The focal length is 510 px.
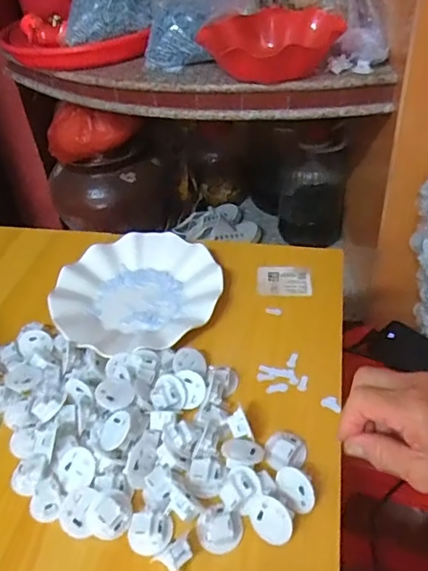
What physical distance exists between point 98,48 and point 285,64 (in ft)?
1.157

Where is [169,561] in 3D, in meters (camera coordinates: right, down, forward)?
(-0.030, 0.183, 0.349)

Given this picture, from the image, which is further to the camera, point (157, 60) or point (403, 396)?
point (157, 60)

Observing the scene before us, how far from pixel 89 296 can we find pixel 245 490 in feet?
0.939

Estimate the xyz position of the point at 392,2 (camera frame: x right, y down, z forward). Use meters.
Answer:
(0.282, -0.445, 0.780)

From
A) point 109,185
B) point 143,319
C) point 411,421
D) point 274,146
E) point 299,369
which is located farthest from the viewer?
point 274,146

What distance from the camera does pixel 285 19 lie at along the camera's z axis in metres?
0.870

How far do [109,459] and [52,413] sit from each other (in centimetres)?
7.6

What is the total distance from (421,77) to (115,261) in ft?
2.224

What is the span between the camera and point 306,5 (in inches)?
35.57

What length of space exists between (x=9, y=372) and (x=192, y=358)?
17.6 centimetres

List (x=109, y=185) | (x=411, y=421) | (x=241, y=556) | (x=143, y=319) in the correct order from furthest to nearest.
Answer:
(x=109, y=185) > (x=143, y=319) > (x=241, y=556) > (x=411, y=421)

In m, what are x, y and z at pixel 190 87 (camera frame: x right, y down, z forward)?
(-0.038, -0.329, 0.819)

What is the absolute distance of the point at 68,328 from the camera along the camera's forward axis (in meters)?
0.519

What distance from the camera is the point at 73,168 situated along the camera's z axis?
1.167 meters

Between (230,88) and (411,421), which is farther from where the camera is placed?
(230,88)

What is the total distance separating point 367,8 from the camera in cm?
80.1

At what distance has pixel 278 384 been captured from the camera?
0.472 metres

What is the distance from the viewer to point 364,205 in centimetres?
131.9

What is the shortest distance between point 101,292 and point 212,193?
0.927 meters

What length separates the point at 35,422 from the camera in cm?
44.6

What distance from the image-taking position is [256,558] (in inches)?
14.53

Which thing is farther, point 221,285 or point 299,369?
point 221,285
